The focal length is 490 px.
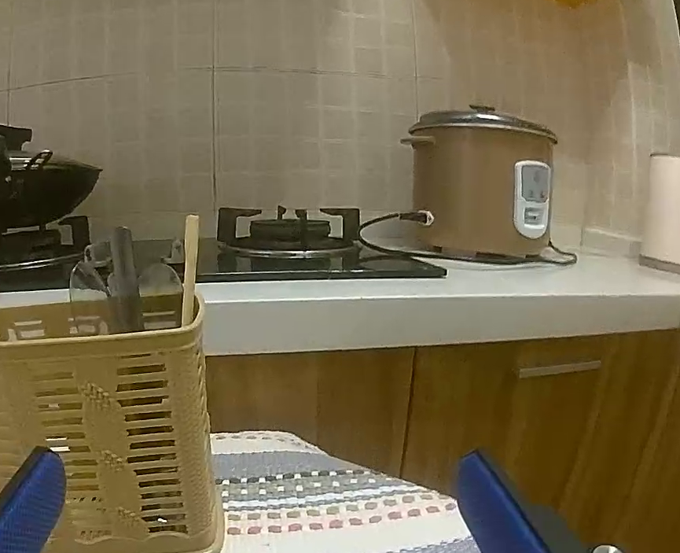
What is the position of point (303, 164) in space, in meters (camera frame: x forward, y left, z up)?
(1.012, 0.072, 0.240)

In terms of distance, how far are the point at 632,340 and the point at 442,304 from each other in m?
0.330

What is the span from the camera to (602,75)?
108.0 cm

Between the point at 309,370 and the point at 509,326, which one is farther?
the point at 509,326

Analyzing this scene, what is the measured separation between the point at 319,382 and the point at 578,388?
1.180 ft

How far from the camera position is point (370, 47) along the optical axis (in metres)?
1.005

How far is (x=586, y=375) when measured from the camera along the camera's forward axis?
57.2cm

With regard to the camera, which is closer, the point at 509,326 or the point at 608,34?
the point at 509,326

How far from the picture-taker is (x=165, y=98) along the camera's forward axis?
0.910 meters

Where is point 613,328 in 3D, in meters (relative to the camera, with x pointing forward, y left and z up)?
(0.549, -0.355, -0.056)

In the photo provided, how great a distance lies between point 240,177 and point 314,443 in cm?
65.5

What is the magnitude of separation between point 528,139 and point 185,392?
2.322ft

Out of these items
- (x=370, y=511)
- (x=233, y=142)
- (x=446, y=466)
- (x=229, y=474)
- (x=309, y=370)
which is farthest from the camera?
(x=233, y=142)

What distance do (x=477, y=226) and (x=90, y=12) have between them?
888 mm

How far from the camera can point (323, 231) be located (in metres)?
0.732

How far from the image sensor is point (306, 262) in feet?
2.032

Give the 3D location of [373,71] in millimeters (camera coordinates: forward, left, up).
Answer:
(1016, -87, 458)

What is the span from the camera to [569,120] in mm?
1172

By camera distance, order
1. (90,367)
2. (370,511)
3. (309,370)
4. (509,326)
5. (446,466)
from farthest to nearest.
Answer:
(446,466) → (509,326) → (309,370) → (370,511) → (90,367)

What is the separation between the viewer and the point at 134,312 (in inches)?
10.00

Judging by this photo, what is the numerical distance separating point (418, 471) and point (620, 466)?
1.289ft

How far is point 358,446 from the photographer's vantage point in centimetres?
49.9

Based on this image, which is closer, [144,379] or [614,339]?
[144,379]
